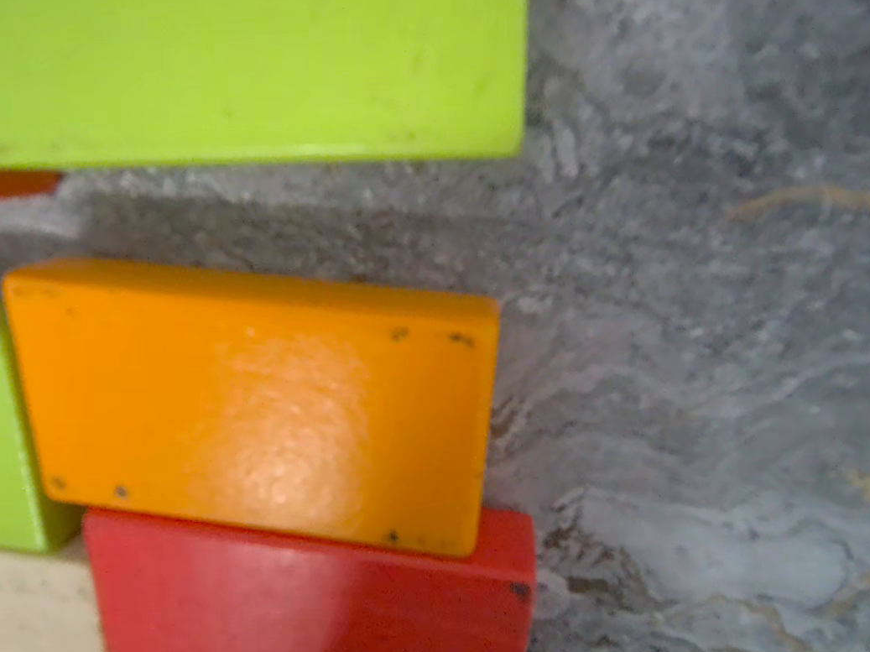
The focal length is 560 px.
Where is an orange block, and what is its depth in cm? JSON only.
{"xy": [277, 404], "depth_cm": 6.5}
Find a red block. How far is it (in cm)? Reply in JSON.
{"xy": [260, 620], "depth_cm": 7.5}
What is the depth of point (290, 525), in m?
0.07
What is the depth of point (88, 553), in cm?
7.5
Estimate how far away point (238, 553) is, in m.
0.07
